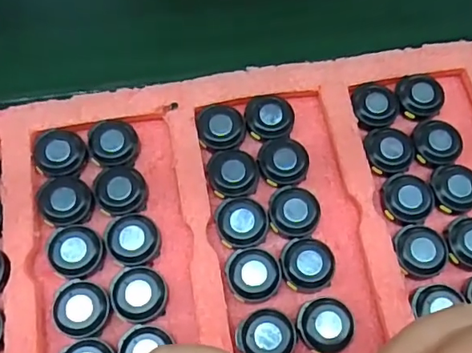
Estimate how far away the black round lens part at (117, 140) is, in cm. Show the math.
Edge pixels: (88, 142), (139, 143)
Actual size ~ 3.1 cm
Size in the image = sqrt((139 - 88)**2 + (143 - 142)**2) = 51 px
Focal length ~ 530 px
Depth = focal length * actual size / size in the image = 530 * 3.1 / 51 = 32.2 cm
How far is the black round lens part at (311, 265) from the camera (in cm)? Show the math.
Edge pixels: (280, 263), (335, 263)
Actual size ~ 3.1 cm
Size in the image = 335 - 280 = 55 px
Depth = focal length * actual size / size in the image = 530 * 3.1 / 55 = 29.9 cm
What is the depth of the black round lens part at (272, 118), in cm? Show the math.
Edge pixels: (244, 117), (294, 117)
Actual size ~ 3.1 cm
Size in the image = 294 - 244 = 50 px
Depth = focal length * actual size / size in the image = 530 * 3.1 / 50 = 32.9 cm
